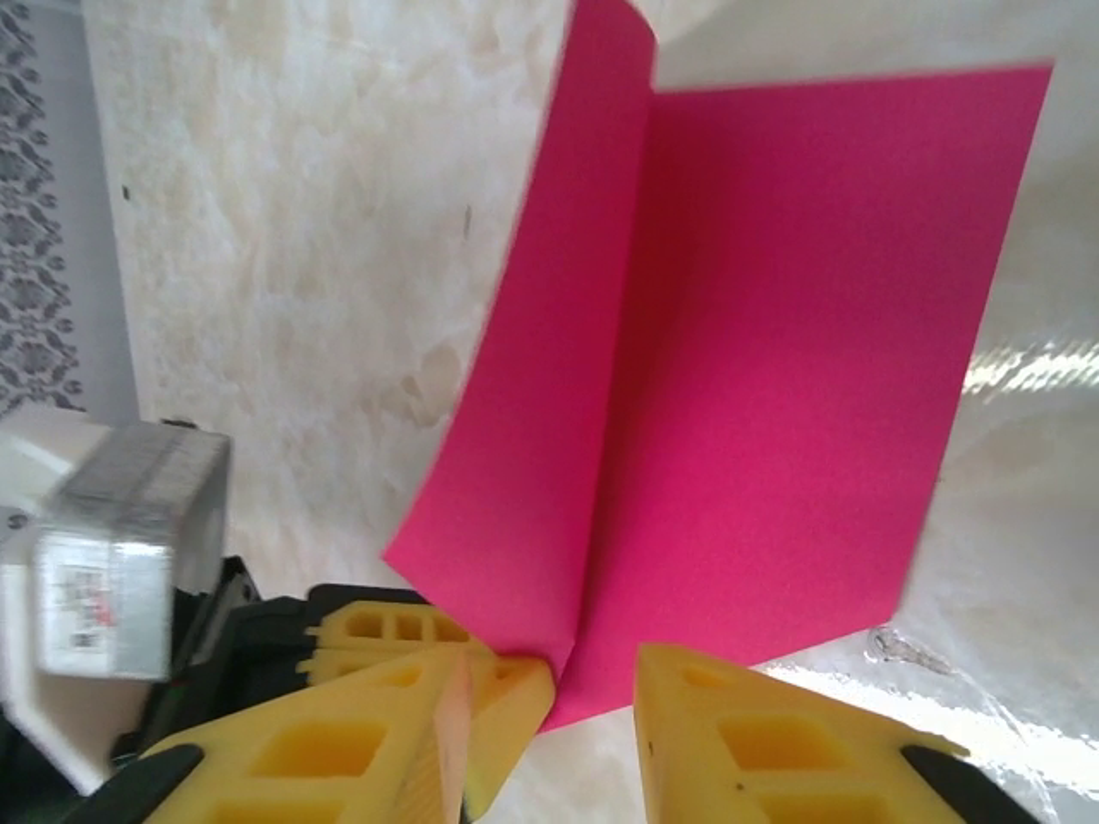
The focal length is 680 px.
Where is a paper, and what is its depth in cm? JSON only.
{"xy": [814, 224], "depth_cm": 12.8}
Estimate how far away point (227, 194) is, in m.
0.368
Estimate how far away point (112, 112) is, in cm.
54.7
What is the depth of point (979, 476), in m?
0.113
